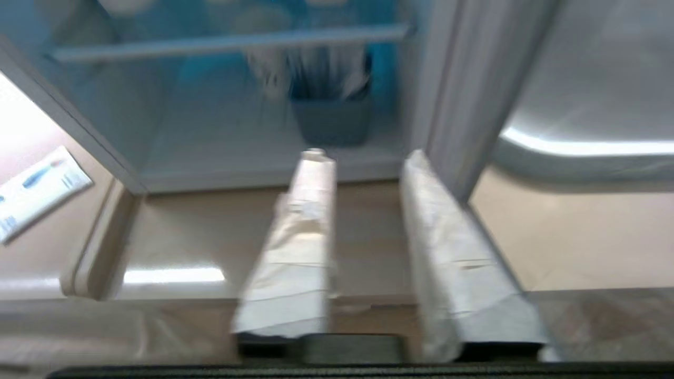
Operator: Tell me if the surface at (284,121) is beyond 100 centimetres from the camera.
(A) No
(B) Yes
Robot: (A)
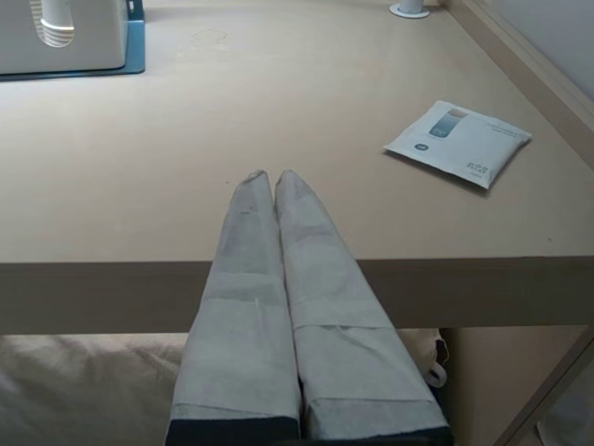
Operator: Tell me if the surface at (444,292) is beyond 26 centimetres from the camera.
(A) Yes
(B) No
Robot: (A)
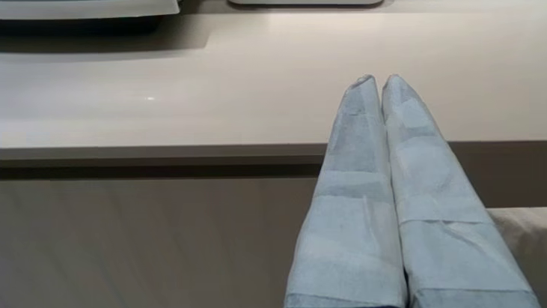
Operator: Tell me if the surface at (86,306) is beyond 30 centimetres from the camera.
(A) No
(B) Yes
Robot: (B)
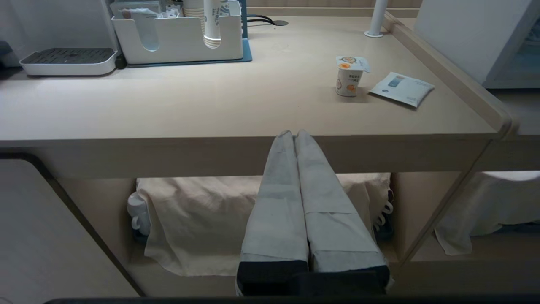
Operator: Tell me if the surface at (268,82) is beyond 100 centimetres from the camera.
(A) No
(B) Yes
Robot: (A)
